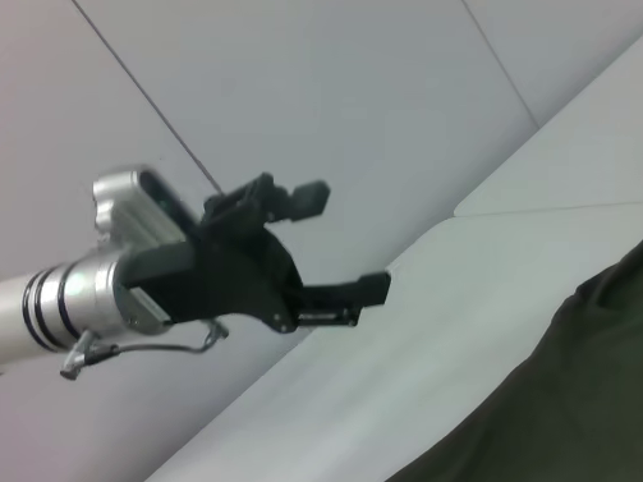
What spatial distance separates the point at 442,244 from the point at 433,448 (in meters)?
0.401

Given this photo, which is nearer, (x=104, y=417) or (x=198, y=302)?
(x=198, y=302)

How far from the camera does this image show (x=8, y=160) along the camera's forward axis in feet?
2.656

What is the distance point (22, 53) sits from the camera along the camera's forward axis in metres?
0.808

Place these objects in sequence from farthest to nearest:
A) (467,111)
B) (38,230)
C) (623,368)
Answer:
(467,111)
(38,230)
(623,368)

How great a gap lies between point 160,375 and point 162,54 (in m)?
0.352

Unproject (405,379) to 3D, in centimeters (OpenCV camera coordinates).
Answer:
(7.0, 11.5, 64.0)

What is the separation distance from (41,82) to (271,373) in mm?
393

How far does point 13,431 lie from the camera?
82.3 cm

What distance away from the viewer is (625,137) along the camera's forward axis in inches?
30.90

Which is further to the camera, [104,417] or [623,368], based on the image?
[104,417]

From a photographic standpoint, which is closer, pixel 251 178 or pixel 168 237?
pixel 168 237

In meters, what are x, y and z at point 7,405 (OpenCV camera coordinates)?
(-0.326, 0.172, 0.820)

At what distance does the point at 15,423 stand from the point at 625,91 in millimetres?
771

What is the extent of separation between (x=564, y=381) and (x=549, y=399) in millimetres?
16

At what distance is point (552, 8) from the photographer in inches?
40.51

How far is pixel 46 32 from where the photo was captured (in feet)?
2.675

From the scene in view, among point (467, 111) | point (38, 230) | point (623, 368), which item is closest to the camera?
point (623, 368)

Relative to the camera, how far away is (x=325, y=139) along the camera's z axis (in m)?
0.928

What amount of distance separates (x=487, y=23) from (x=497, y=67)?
0.056m

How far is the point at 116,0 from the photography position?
2.753 feet

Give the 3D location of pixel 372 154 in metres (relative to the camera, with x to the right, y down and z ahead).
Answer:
(0.063, -0.106, 0.949)

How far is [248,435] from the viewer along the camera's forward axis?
76.2 cm
